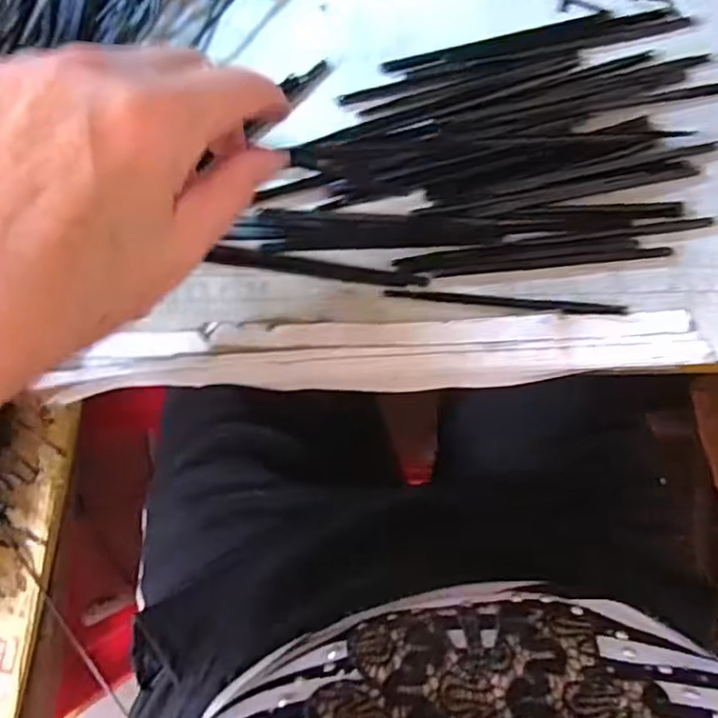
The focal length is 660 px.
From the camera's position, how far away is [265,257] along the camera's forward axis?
27.1 cm

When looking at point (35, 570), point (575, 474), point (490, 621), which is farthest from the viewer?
point (35, 570)

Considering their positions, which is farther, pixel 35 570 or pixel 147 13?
pixel 35 570

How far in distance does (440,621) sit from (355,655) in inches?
1.38

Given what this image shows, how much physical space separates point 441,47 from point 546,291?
0.380ft

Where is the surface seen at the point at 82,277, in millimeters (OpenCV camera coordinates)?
(-71, -21, 168)

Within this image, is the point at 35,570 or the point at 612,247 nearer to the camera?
the point at 612,247

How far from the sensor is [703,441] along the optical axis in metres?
0.730

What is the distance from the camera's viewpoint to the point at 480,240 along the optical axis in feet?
0.889

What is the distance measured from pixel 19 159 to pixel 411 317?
15.1 cm

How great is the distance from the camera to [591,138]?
0.276 m

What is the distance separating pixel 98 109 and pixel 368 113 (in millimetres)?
143

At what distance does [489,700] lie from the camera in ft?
0.726

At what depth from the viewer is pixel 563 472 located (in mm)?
423

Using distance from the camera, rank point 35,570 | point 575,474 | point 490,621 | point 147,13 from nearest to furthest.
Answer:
point 490,621, point 147,13, point 575,474, point 35,570

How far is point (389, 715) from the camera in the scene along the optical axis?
215mm

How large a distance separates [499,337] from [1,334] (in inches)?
7.01

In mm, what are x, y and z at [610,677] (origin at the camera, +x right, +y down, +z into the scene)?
(87, 110, 226)

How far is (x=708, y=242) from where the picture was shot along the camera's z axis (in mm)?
273

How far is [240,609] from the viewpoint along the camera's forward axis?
36.1 centimetres

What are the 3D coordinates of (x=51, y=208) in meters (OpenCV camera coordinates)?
(-0.075, -0.037, 0.160)

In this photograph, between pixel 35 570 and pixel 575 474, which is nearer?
pixel 575 474

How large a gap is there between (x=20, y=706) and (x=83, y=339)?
0.398 meters
